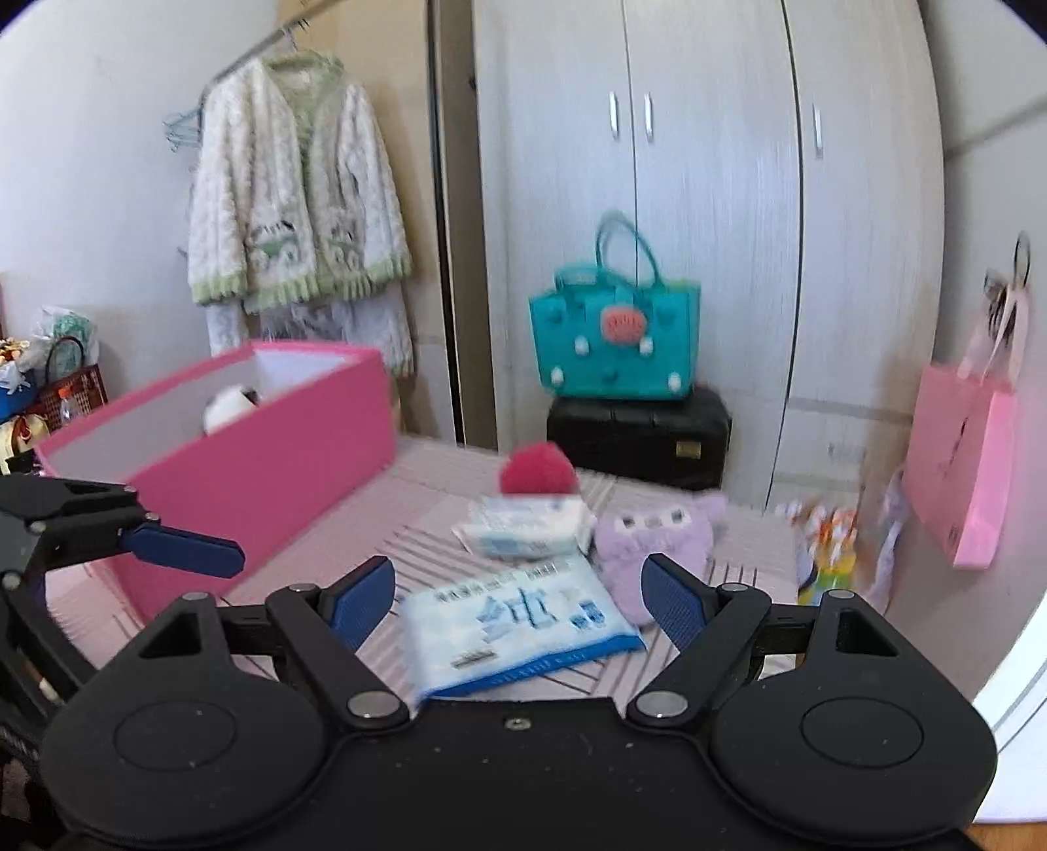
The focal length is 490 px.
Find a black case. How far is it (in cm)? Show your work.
Pixel: (674, 444)
Edge pixels: (548, 439), (729, 439)
Apparent size = 729 - 548 = 181 px
Real size ≈ 34.3 cm
Depth = focal length * real size / apparent size = 490 * 34.3 / 181 = 92.9 cm
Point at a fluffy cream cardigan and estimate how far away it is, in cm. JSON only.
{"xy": [296, 208], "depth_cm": 91.5}
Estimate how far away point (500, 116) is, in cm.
90.1
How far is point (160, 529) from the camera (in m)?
0.169
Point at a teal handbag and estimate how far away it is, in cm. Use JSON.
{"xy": [612, 335], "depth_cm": 83.9}
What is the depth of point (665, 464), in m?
0.876
